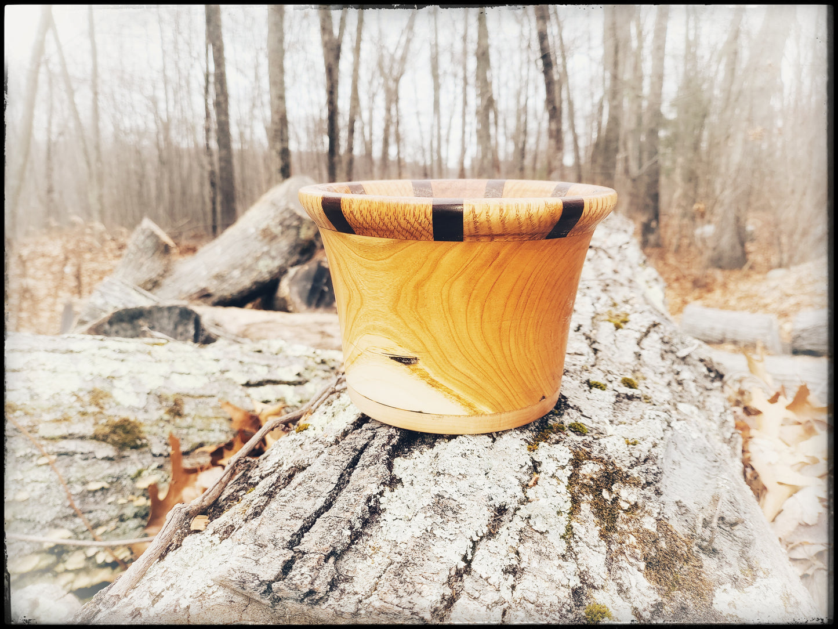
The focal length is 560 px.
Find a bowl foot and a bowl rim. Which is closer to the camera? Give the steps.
Bowl foot: pixel (450, 420), depth ≈ 29.7 cm
Bowl rim: pixel (459, 209), depth ≈ 24.3 cm
Compare the depths: 24.3 < 29.7
Answer: bowl rim
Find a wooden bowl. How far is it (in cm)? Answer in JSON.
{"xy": [455, 295], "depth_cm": 27.1}
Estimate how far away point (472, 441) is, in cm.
30.3
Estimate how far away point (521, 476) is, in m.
0.29
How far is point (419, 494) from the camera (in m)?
0.28
